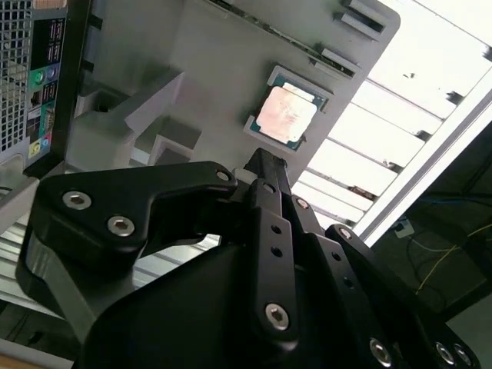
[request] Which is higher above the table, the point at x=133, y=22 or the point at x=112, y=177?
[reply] It's the point at x=112, y=177.
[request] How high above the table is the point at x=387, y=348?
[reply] Its height is 235 mm.
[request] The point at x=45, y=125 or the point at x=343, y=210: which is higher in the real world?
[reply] It's the point at x=45, y=125.
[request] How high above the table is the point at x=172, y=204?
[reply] Its height is 198 mm.
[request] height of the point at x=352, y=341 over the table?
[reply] It's 236 mm up.
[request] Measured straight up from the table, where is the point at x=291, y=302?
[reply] Its height is 230 mm.
